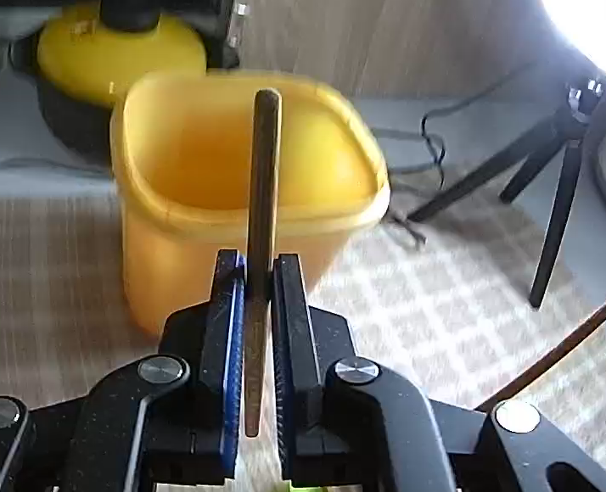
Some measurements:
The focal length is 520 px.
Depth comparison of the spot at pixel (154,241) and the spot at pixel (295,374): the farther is the spot at pixel (154,241).
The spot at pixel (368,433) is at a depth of 0.075 m.
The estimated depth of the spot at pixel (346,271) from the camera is 0.426 m.
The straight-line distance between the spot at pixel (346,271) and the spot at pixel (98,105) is 0.232 m.
